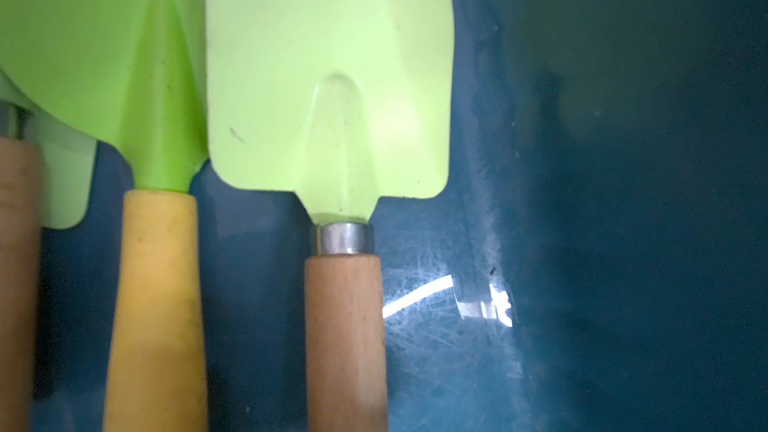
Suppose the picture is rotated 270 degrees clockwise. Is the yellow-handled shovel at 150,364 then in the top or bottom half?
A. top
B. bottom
B
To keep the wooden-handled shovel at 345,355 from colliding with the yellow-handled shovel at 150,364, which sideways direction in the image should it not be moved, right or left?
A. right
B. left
B
